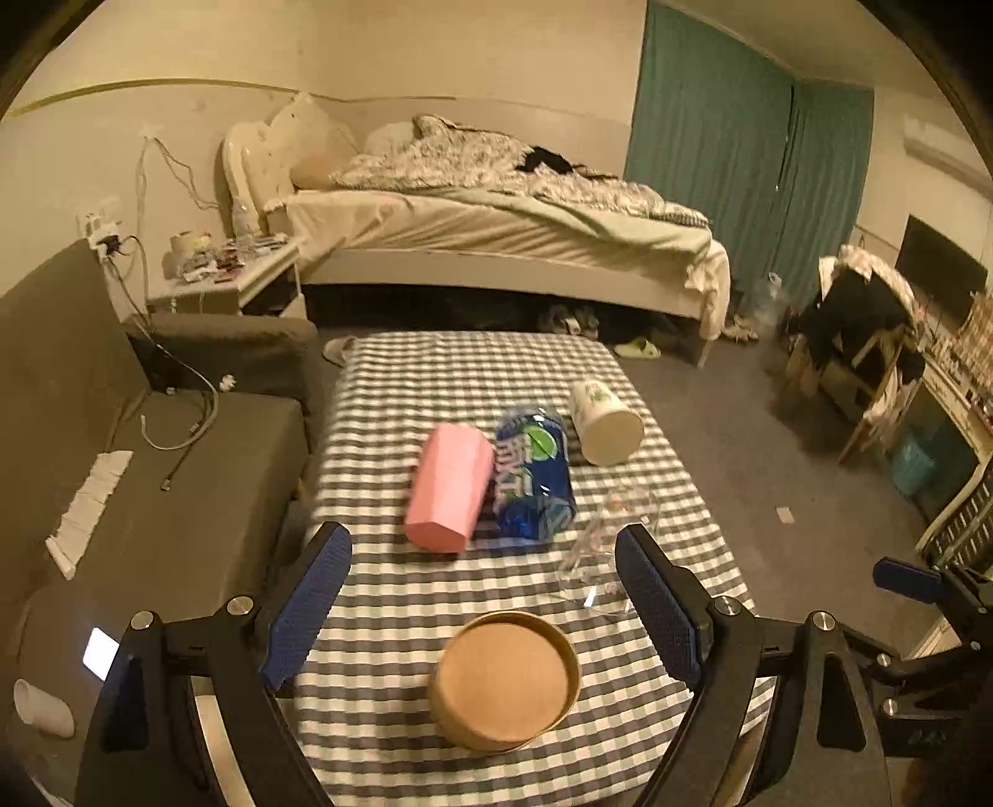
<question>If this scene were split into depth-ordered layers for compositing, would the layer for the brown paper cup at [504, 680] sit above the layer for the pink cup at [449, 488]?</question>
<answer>yes</answer>
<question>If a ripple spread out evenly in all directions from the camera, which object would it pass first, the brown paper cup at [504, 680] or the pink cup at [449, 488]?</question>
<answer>the brown paper cup</answer>
